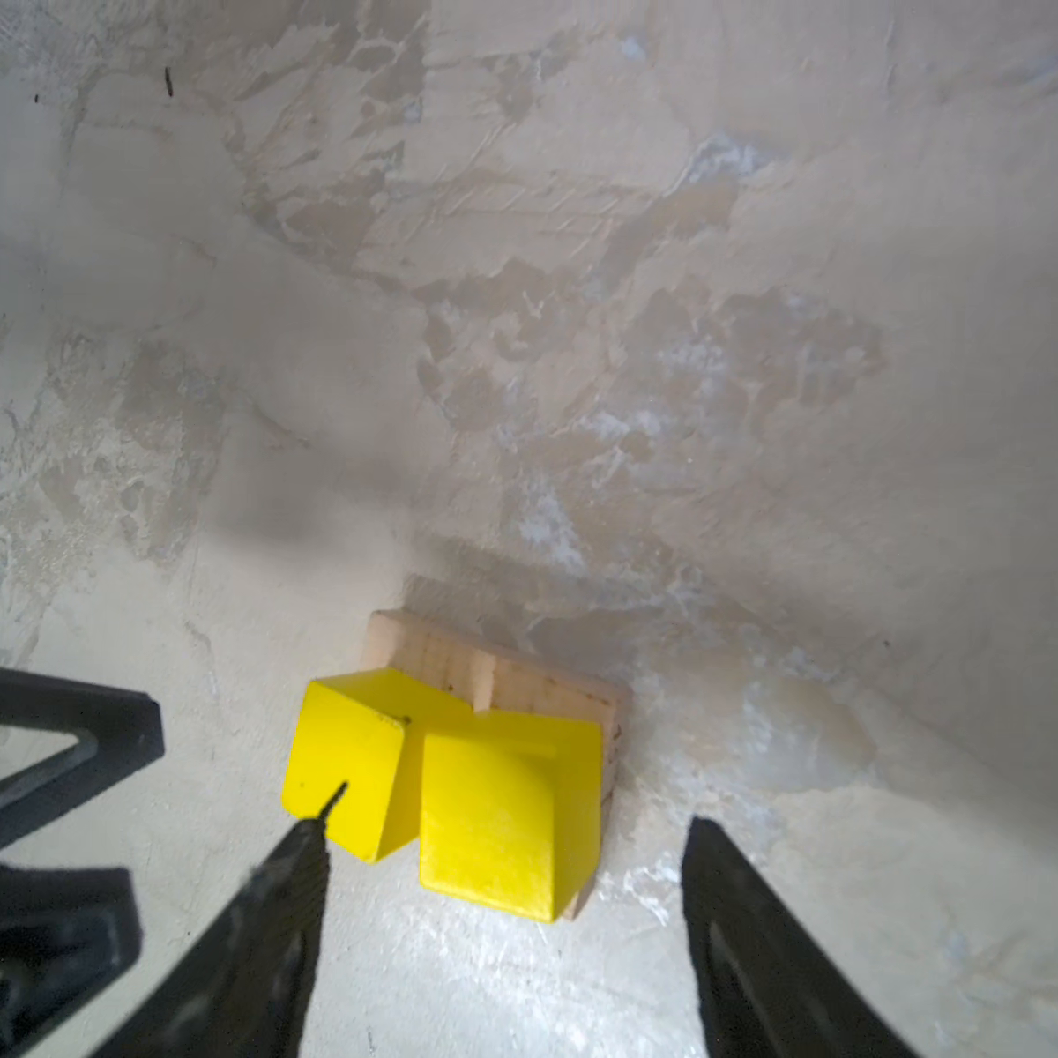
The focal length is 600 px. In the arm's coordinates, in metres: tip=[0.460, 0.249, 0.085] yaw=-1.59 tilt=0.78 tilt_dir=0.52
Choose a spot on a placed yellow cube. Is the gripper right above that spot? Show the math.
Placed yellow cube: at (511, 777)
Going straight down, the gripper lands at: (553, 821)
Offset right in the picture: about -0.008 m
Offset up in the picture: about 0.007 m
Picture right, in the arm's axes = (cos(yaw), sin(yaw)) = (cos(-1.59), sin(-1.59)) = (-0.019, -1.000)
Picture up, in the arm's axes = (-sin(yaw), cos(yaw)) = (1.000, -0.019)
Move = offset right * picture right + offset up * picture up = -0.008 * (-0.019, -1.000) + 0.007 * (1.000, -0.019) = (0.007, 0.008) m
New position = tip + move = (0.460, 0.249) + (0.007, 0.008) = (0.467, 0.257) m
Length of the move = sqrt(0.007^2 + 0.008^2) = 0.011 m
Lined up (within 0.02 m)? 0.011 < 0.02, so yes
